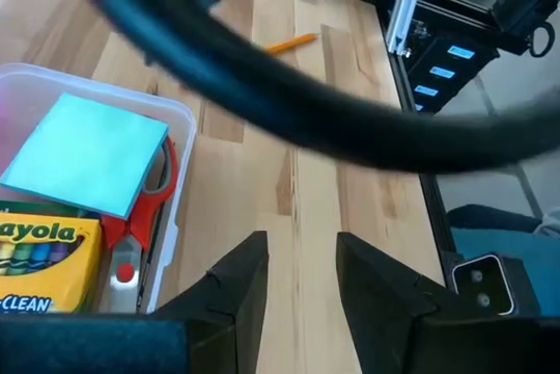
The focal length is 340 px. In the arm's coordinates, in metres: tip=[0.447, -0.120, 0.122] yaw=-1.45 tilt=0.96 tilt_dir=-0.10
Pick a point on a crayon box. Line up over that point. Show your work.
Crayon box: pixel (16, 261)
Where the gripper would land: (233, 327)
Offset right in the picture ≈ -0.118 m
Offset up in the picture ≈ 0.017 m
Picture right, in the arm's axes = (cos(yaw), sin(yaw)) = (cos(-1.45), sin(-1.45)) = (0.121, -0.993)
Picture up, in the arm's axes = (-sin(yaw), cos(yaw)) = (0.993, 0.121)
Move = offset right * picture right + offset up * picture up = -0.118 * (0.121, -0.993) + 0.017 * (0.993, 0.121) = (0.003, 0.119) m
Goal = tip + move = (0.447, -0.120) + (0.003, 0.119) = (0.450, -0.001) m
Length of the move = sqrt(0.003^2 + 0.119^2) = 0.119 m
Lined up already (within 0.02 m)? 0.119 >= 0.02, so no
